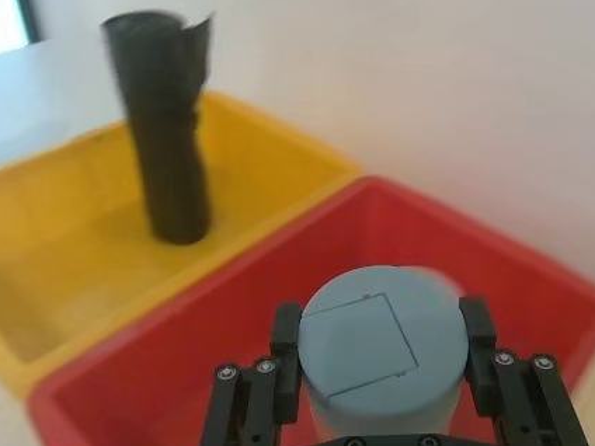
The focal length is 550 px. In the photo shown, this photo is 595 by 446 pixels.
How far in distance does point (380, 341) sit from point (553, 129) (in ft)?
0.855

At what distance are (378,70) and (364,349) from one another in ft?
1.081

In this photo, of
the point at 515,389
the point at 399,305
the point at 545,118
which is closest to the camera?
the point at 515,389

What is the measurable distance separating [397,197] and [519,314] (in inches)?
4.17

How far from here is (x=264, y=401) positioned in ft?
0.475

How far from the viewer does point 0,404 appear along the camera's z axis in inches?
11.87

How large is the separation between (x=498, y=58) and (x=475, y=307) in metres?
0.253

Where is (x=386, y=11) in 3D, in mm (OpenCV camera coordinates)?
(67, -160, 406)

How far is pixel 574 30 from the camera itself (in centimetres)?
30.7

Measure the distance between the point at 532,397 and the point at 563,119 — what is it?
0.254 meters

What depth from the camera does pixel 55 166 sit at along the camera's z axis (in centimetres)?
39.8

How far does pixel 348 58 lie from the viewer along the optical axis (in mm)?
456

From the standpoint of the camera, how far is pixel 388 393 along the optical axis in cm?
14.4

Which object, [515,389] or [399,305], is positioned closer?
[515,389]

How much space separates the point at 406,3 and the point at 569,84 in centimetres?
13.3

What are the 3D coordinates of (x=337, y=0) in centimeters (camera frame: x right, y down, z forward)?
(3.2, -18.0, 43.7)

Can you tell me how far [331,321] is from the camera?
0.525ft

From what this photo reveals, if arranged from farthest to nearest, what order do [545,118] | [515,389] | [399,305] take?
[545,118] > [399,305] > [515,389]

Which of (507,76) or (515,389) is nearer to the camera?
(515,389)

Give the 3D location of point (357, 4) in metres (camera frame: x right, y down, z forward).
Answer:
(0.047, -0.172, 0.424)

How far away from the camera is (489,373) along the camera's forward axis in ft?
0.476

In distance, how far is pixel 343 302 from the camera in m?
0.164
